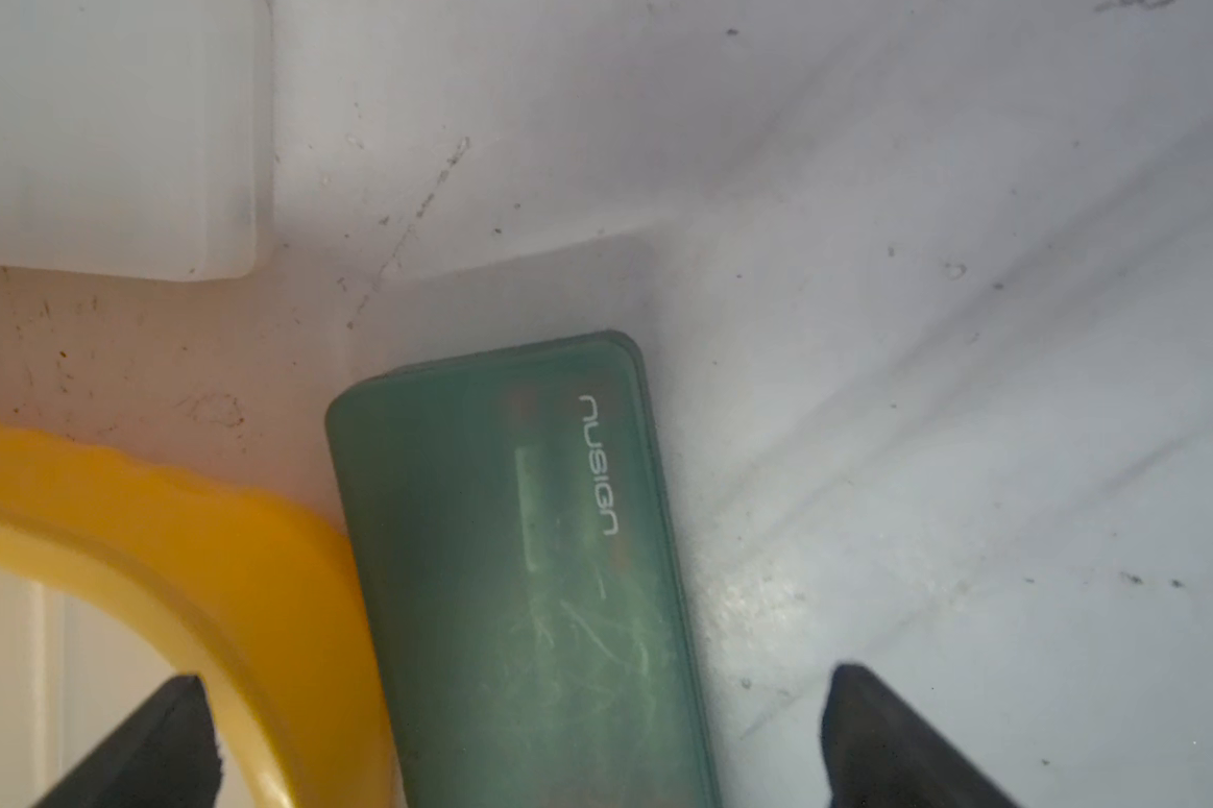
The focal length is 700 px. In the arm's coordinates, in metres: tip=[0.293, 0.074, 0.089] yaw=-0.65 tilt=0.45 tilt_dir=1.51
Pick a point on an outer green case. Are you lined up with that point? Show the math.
Outer green case: pixel (495, 457)
Going straight down, the gripper lands at: (574, 554)
Gap right in the picture ≈ -0.017 m
Gap up in the picture ≈ 0.017 m
Picture right, in the arm's axes = (cos(yaw), sin(yaw)) = (cos(-0.65), sin(-0.65)) = (0.796, -0.605)
Picture up, in the arm's axes = (-sin(yaw), cos(yaw)) = (0.605, 0.796)
Move = gap right × picture right + gap up × picture up = -0.017 × (0.796, -0.605) + 0.017 × (0.605, 0.796) = (-0.003, 0.024) m
Target = tip + move = (0.293, 0.074) + (-0.003, 0.024) = (0.290, 0.098) m
Distance to move = √((-0.003)² + 0.024²) = 0.024 m
Lined up (within 0.02 m)? 0.024 ≥ 0.02, so no
